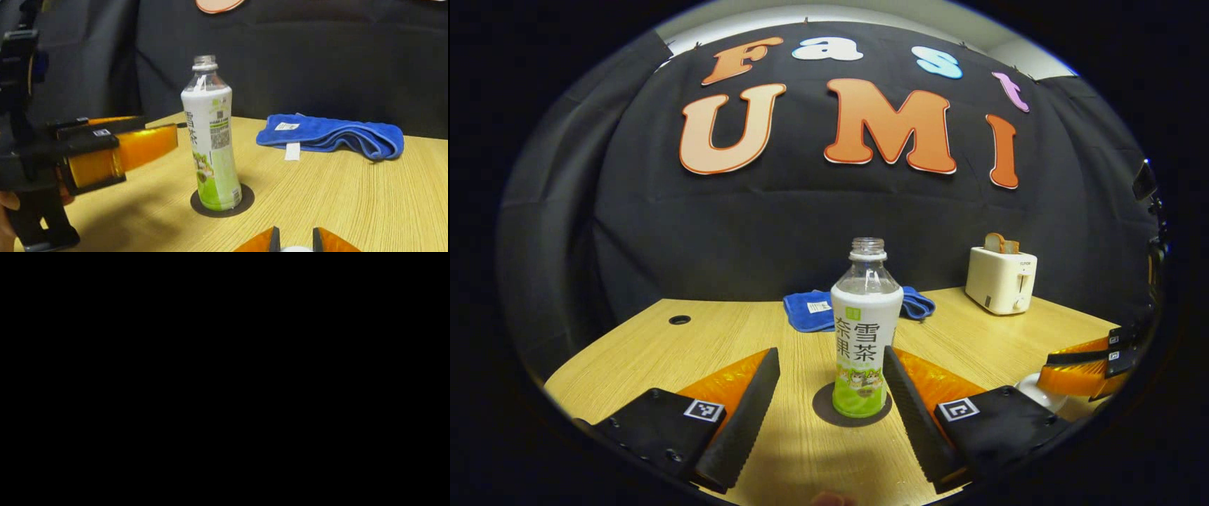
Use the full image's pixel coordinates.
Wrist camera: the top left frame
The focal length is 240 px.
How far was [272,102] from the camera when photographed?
680 millimetres

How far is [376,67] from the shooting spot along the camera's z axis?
1.473 ft

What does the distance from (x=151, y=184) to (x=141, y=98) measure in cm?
79.9

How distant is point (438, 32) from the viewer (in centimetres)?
30.7

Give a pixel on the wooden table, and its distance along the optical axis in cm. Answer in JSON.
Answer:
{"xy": [409, 226], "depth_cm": 19.8}

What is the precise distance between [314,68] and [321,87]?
0.058m

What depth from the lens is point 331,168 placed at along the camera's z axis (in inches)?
15.47

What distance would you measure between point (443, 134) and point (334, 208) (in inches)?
16.20

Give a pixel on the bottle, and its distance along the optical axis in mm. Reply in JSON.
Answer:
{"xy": [210, 133], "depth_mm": 278}

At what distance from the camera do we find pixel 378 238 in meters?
0.200

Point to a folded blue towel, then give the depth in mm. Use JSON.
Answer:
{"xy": [332, 133], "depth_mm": 471}

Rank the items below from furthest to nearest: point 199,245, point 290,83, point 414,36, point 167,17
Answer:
point 167,17 > point 290,83 > point 414,36 > point 199,245

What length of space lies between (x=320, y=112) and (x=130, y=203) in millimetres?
522

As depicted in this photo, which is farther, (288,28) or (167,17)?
(167,17)

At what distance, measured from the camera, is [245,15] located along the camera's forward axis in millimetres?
627

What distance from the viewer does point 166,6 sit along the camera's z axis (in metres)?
0.846

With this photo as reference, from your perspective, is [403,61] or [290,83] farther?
[290,83]

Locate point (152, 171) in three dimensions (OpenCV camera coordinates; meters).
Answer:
(-0.158, 0.105, 0.479)

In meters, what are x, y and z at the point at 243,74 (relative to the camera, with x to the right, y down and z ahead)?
(0.056, -0.177, 0.704)

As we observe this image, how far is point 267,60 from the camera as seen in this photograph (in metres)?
0.637
